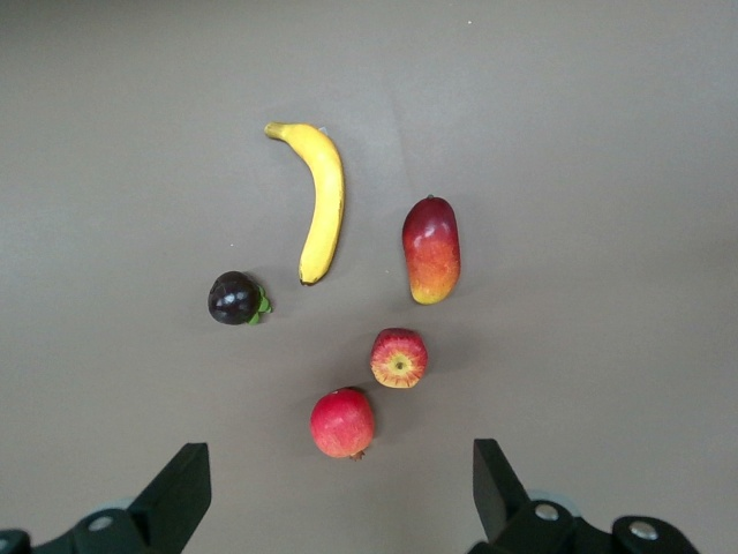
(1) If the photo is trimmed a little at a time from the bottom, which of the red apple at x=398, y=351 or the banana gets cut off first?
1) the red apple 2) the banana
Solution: 1) the red apple
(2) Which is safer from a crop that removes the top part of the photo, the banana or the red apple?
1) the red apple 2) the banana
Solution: 1) the red apple
